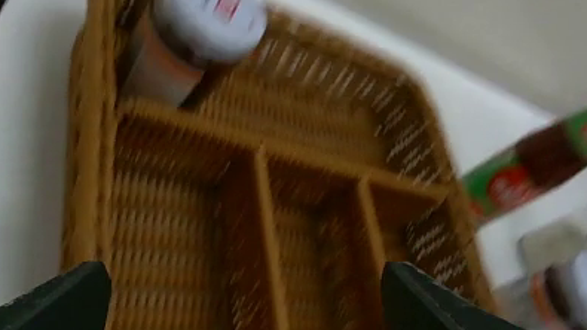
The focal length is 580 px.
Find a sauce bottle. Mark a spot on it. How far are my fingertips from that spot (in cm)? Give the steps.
Where the fingertips would meet: pixel (242, 275), depth: about 14.9 cm
Sauce bottle: pixel (555, 153), depth: about 46.5 cm
Forward = object depth - fingertip depth = 46.5 - 14.9 = 31.6 cm
Right of the fingertips: about 24.2 cm
Down from the fingertips: about -6.2 cm
Distance = sqrt(forward^2 + right^2 + down^2) = sqrt(31.6^2 + 24.2^2 + (-6.2)^2) = 40.3 cm
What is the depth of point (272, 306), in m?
0.305
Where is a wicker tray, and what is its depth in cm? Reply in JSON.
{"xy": [244, 217], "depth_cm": 34.8}
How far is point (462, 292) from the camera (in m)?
0.416
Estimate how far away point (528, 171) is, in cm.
48.1
